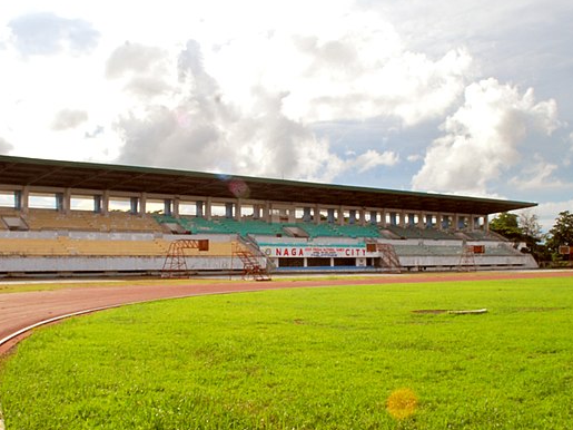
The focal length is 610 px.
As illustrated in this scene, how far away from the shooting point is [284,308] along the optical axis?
2207cm

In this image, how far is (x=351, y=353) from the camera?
1188cm

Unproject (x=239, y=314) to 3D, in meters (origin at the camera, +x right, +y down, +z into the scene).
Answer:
(-1.52, 3.23, 19.60)

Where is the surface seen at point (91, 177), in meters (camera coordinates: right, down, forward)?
(-20.14, -3.84, 62.09)

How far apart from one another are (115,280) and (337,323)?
120 ft

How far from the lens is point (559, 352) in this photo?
38.9 feet

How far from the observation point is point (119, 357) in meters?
11.9

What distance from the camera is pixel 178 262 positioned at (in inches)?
2379

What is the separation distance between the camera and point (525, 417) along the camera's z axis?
7.51 meters

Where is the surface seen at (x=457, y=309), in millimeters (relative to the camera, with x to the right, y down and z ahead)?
(5767, 3176, 20669)

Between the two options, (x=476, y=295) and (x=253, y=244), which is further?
(x=253, y=244)

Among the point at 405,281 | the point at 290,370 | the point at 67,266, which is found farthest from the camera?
the point at 67,266

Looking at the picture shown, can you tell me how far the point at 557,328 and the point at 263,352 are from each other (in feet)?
26.0

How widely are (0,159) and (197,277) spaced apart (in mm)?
20256

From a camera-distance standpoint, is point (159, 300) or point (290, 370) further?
point (159, 300)

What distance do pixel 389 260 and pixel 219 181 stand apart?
85.7 ft

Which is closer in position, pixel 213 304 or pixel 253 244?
pixel 213 304

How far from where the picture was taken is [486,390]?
28.9 feet

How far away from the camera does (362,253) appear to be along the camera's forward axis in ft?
260

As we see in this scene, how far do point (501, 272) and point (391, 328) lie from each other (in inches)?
2584

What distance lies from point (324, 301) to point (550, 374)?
611 inches

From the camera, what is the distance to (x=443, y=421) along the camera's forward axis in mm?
7320

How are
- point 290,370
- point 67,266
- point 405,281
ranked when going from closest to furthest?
point 290,370 → point 405,281 → point 67,266
